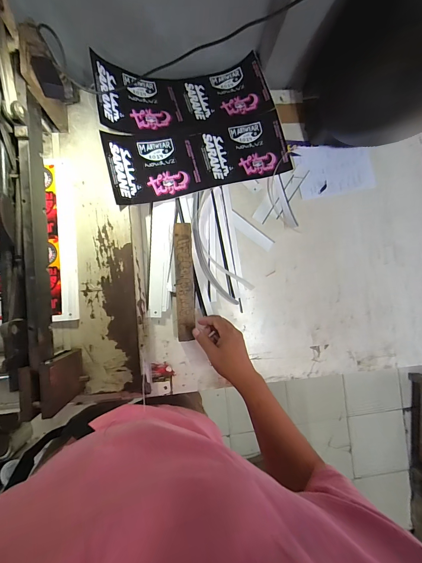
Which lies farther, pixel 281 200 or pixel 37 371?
pixel 281 200

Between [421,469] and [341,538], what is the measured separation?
1.749m

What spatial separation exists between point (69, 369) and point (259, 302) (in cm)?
41.7

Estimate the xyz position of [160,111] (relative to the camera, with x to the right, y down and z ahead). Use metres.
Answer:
(-0.114, -0.389, 0.657)

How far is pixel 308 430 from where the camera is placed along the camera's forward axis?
1.414 meters

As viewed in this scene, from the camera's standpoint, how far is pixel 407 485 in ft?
4.913

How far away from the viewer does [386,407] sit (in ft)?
4.949

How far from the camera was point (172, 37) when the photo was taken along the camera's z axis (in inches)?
25.47

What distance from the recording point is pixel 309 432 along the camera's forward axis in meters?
1.416

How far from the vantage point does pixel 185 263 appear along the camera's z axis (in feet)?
2.005

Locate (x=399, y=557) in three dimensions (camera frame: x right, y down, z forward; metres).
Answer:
(0.144, 0.211, 0.220)

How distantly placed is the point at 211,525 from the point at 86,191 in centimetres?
58.8

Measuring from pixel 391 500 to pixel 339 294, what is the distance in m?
1.485

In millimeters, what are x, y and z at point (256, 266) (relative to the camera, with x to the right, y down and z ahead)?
(108, -35, 676)

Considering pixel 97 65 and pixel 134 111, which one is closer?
pixel 97 65

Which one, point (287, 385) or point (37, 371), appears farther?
point (287, 385)

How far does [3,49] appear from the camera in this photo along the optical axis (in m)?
0.415

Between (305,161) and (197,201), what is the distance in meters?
0.286

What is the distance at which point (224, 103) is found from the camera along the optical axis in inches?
26.87

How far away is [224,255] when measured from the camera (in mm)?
674

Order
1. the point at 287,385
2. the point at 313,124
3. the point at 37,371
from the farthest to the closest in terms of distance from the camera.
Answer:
1. the point at 287,385
2. the point at 313,124
3. the point at 37,371

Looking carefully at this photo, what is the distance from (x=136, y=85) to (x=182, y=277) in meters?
0.442

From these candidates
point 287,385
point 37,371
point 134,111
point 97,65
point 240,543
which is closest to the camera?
point 240,543
